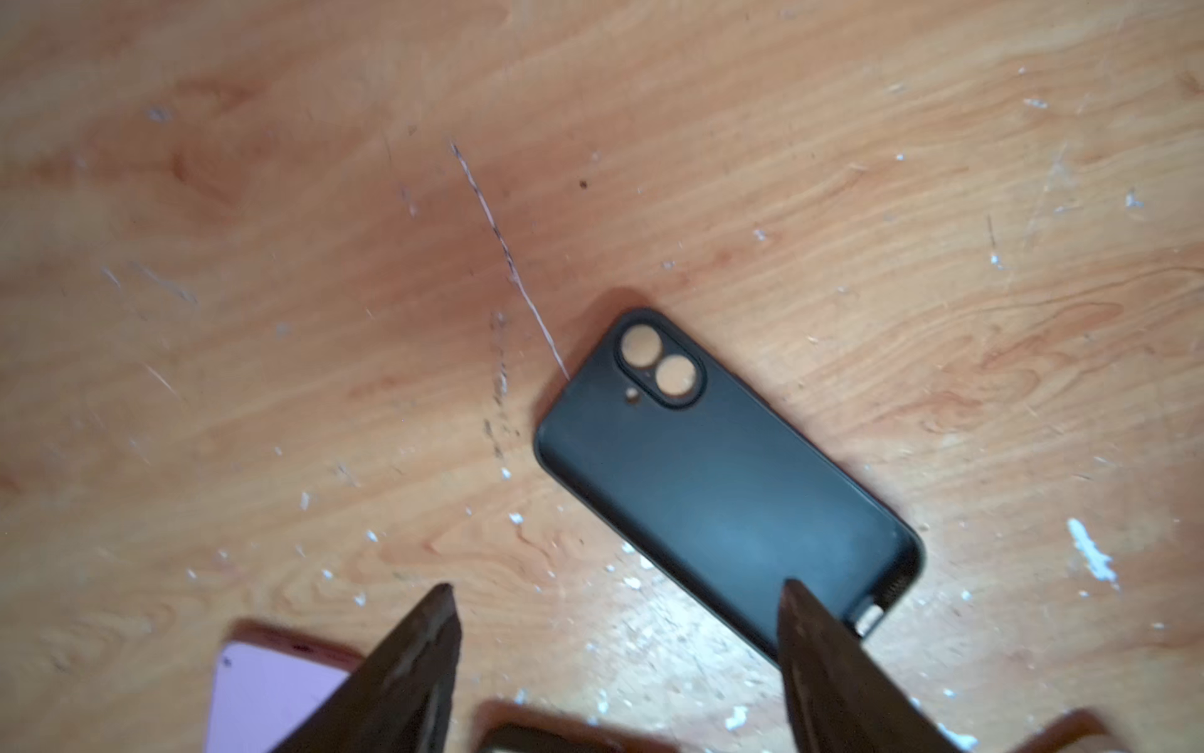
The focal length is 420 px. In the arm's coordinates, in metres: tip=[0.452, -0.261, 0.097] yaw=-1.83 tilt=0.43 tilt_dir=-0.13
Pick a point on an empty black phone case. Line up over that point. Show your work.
Empty black phone case: pixel (723, 482)
Where the gripper would land: (619, 485)
Offset right in the picture ≈ 0.042 m
Offset up in the picture ≈ 0.002 m
Picture right, in the arm's axes = (cos(yaw), sin(yaw)) = (cos(-1.83), sin(-1.83)) = (-0.256, -0.967)
Picture up, in the arm's axes = (-sin(yaw), cos(yaw)) = (0.967, -0.256)
Move = offset right × picture right + offset up × picture up = 0.042 × (-0.256, -0.967) + 0.002 × (0.967, -0.256) = (-0.009, -0.041) m
Goal = tip + move = (0.452, -0.261) + (-0.009, -0.041) = (0.443, -0.302) m
Distance to move = √((-0.009)² + (-0.041)²) = 0.042 m
Lined up before moving (within 0.02 m)? 0.042 ≥ 0.02, so no
